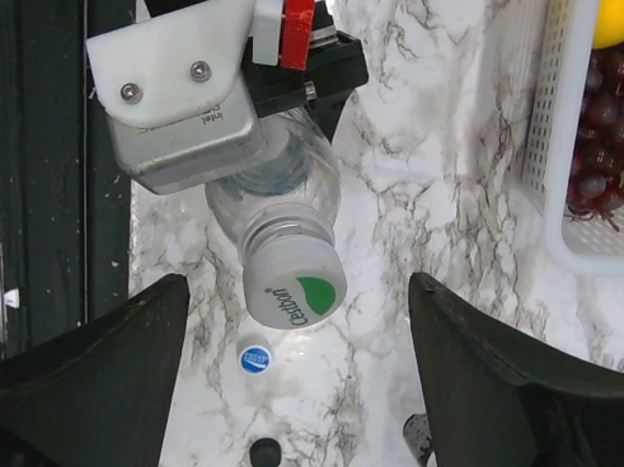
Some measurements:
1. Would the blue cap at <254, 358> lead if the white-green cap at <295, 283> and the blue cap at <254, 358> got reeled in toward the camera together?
no
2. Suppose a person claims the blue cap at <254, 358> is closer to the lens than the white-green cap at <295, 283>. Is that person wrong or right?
wrong
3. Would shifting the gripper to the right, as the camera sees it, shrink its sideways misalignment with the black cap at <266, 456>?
no
